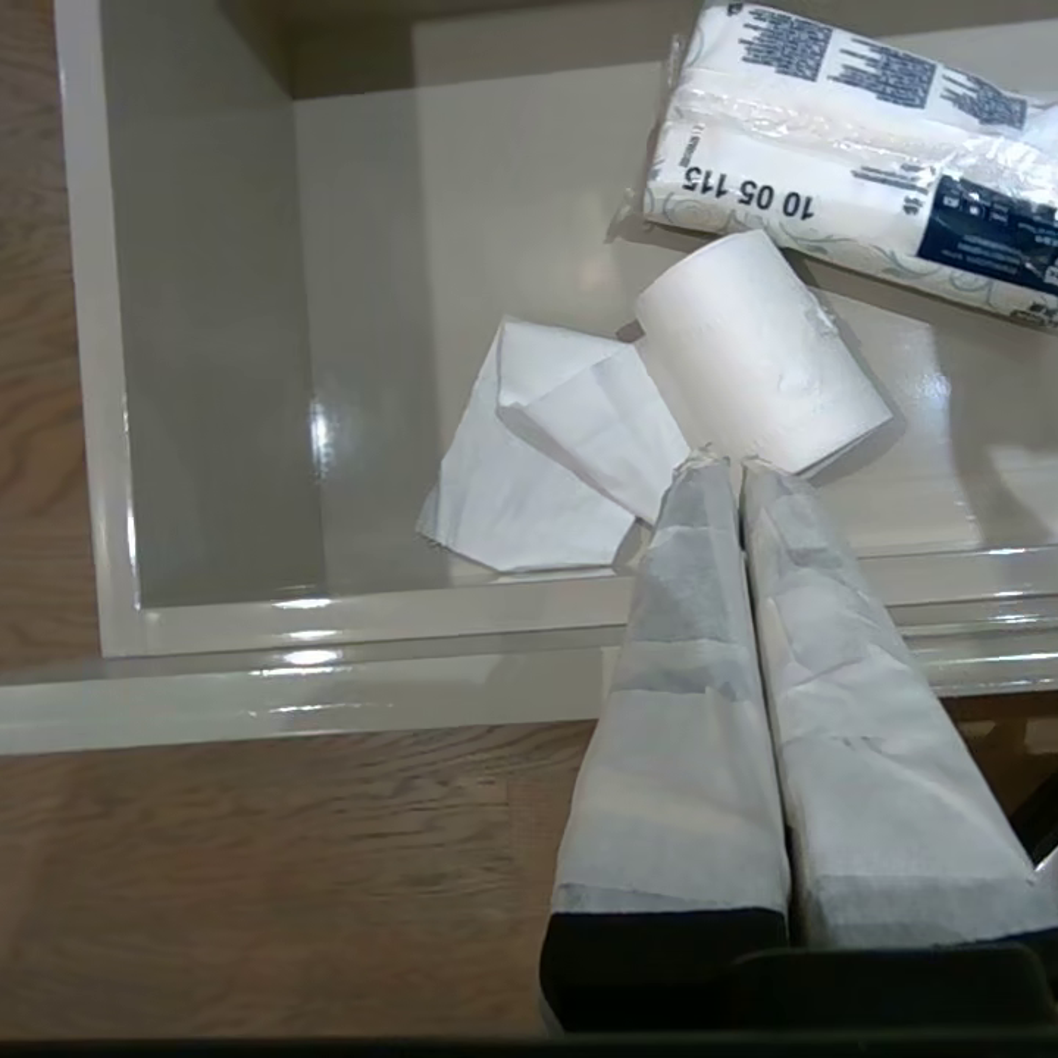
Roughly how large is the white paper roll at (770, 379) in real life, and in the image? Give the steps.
Actual span ~ 10.1 cm
Opposite edges: (680, 262), (830, 456)
Span in pixels = sqrt((830 - 680)**2 + (456 - 262)**2) = 245 px
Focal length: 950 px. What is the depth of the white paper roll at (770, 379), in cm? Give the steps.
Depth = focal length * actual span / span in pixels = 950 * 10.1 / 245 = 39.2 cm
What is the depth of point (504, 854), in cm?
85.2
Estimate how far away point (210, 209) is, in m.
0.363
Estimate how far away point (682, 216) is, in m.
0.418
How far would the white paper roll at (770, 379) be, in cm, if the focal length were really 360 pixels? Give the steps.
Depth = focal length * actual span / span in pixels = 360 * 10.1 / 245 = 14.8 cm
